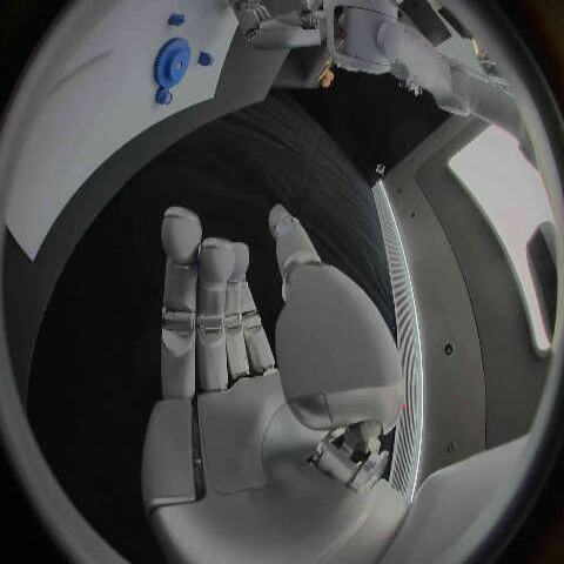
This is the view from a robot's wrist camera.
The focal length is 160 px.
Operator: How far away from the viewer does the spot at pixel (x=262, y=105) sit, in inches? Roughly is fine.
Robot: 49 inches
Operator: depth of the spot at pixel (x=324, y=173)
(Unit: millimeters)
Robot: 1443 millimeters
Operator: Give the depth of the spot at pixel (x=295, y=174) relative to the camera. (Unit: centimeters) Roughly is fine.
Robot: 116 centimeters
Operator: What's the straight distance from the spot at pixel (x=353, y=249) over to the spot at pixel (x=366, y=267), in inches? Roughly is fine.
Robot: 8 inches
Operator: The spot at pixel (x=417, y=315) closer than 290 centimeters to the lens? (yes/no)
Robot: Yes
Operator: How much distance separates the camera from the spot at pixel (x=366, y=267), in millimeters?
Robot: 1383 millimeters
